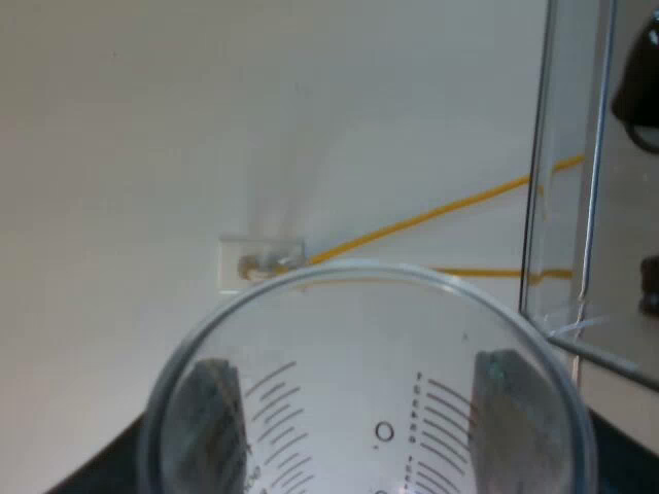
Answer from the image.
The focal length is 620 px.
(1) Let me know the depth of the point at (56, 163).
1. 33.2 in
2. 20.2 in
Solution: 1. 33.2 in
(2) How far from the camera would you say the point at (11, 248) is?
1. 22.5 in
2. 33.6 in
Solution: 2. 33.6 in
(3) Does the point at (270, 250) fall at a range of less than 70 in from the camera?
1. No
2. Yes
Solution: 2. Yes
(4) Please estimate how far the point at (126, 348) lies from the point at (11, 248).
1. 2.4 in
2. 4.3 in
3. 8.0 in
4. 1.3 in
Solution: 3. 8.0 in
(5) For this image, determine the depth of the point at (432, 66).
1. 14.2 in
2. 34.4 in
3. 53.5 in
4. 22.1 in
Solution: 2. 34.4 in
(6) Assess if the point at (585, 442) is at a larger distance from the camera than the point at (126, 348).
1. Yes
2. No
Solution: 2. No
